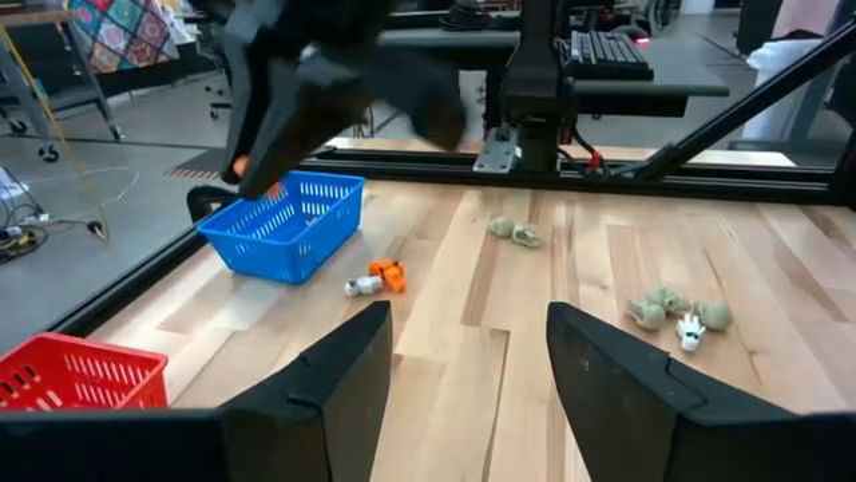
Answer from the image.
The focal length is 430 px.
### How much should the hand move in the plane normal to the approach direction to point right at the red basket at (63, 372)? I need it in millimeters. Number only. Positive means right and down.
(-269, 132)

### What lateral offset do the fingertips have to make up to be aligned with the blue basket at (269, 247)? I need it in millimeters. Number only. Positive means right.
-160

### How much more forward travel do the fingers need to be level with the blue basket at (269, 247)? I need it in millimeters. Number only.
274

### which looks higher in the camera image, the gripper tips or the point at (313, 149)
the point at (313, 149)

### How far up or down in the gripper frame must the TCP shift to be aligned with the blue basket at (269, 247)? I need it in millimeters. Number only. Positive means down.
81

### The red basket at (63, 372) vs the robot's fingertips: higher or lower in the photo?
lower

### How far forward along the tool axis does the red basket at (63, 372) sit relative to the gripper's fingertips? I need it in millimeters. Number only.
154

